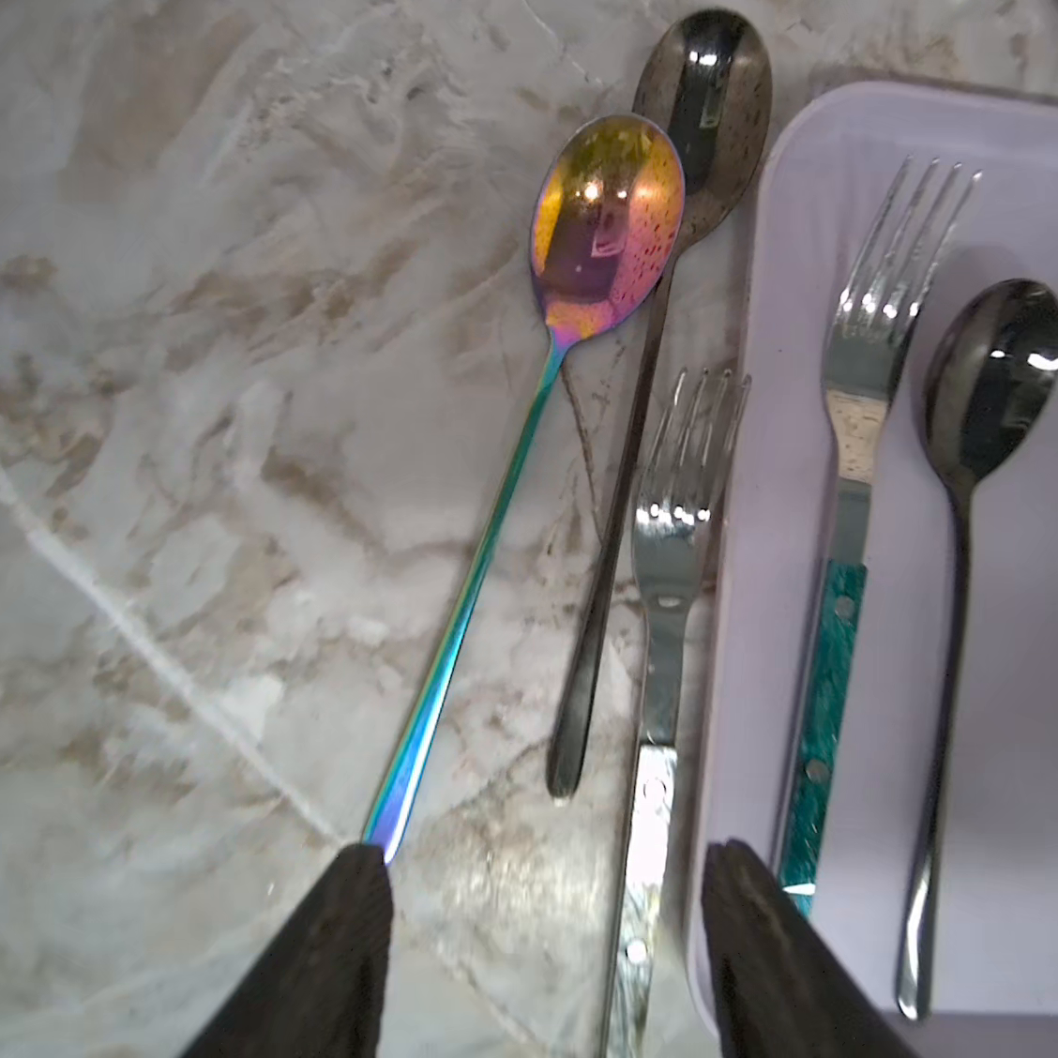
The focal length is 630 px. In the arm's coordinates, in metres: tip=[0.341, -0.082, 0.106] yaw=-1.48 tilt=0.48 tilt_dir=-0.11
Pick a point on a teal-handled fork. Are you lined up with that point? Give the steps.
Teal-handled fork: at (849, 480)
Where the gripper would land: (522, 695)
Gap right in the image ≈ 0.099 m
Gap up in the image ≈ 0.059 m
Image right, in the arm's axes = (cos(yaw), sin(yaw)) = (cos(-1.48), sin(-1.48)) = (0.091, -0.996)
Image up, in the arm's axes = (-sin(yaw), cos(yaw)) = (0.996, 0.091)
Move = gap right × image right + gap up × image up = 0.099 × (0.091, -0.996) + 0.059 × (0.996, 0.091) = (0.068, -0.093) m
Target = tip + move = (0.341, -0.082) + (0.068, -0.093) = (0.409, -0.175) m
Length of the move = √(0.068² + (-0.093)²) = 0.115 m
Lined up (within 0.02 m)? 0.115 ≥ 0.02, so no
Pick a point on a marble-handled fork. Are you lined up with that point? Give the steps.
Marble-handled fork: at (669, 538)
Where the gripper would land: (522, 695)
Gap right in the image ≈ 0.044 m
Gap up in the image ≈ 0.043 m
Image right, in the arm's axes = (cos(yaw), sin(yaw)) = (cos(-1.48), sin(-1.48)) = (0.091, -0.996)
Image up, in the arm's axes = (-sin(yaw), cos(yaw)) = (0.996, 0.091)
Move = gap right × image right + gap up × image up = 0.044 × (0.091, -0.996) + 0.043 × (0.996, 0.091) = (0.047, -0.040) m
Target = tip + move = (0.341, -0.082) + (0.047, -0.040) = (0.388, -0.122) m
Length of the move = √(0.047² + (-0.040)²) = 0.062 m
Lined up (within 0.02 m)? 0.062 ≥ 0.02, so no
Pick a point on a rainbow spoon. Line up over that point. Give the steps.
Rainbow spoon: at (606, 217)
Where the gripper would land: (522, 695)
Gap right in the image ≈ 0.022 m
Gap up in the image ≈ 0.125 m
Image right, in the arm's axes = (cos(yaw), sin(yaw)) = (cos(-1.48), sin(-1.48)) = (0.091, -0.996)
Image up, in the arm's axes = (-sin(yaw), cos(yaw)) = (0.996, 0.091)
Move = gap right × image right + gap up × image up = 0.022 × (0.091, -0.996) + 0.125 × (0.996, 0.091) = (0.127, -0.011) m
Target = tip + move = (0.341, -0.082) + (0.127, -0.011) = (0.468, -0.093) m
Length of the move = √(0.127² + (-0.011)²) = 0.127 m
Already lined up (within 0.02 m)? 0.127 ≥ 0.02, so no
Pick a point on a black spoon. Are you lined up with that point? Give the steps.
Black spoon: at (995, 373)
Where the gripper would land: (522, 695)
Gap right in the image ≈ 0.131 m
Gap up in the image ≈ 0.086 m
Image right, in the arm's axes = (cos(yaw), sin(yaw)) = (cos(-1.48), sin(-1.48)) = (0.091, -0.996)
Image up, in the arm's axes = (-sin(yaw), cos(yaw)) = (0.996, 0.091)
Move = gap right × image right + gap up × image up = 0.131 × (0.091, -0.996) + 0.086 × (0.996, 0.091) = (0.098, -0.123) m
Target = tip + move = (0.341, -0.082) + (0.098, -0.123) = (0.439, -0.205) m
Length of the move = √(0.098² + (-0.123)²) = 0.157 m
Lined up (within 0.02 m)? 0.157 ≥ 0.02, so no
